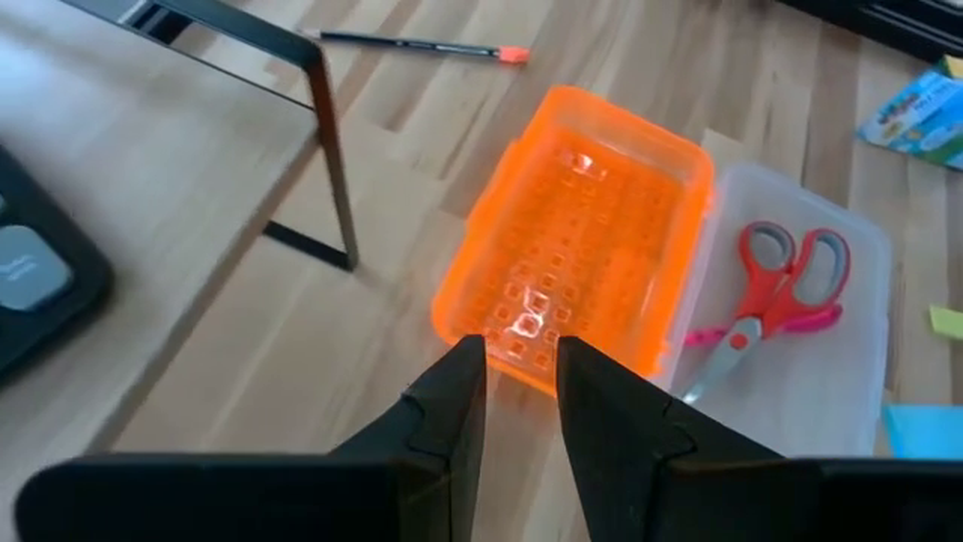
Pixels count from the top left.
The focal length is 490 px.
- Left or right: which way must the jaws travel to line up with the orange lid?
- Right
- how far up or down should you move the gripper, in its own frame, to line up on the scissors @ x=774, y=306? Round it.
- Down 8cm
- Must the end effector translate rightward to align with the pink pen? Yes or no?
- Yes
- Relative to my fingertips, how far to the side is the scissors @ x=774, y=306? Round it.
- Right 19cm
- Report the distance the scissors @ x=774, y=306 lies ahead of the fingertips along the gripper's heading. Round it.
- 21cm
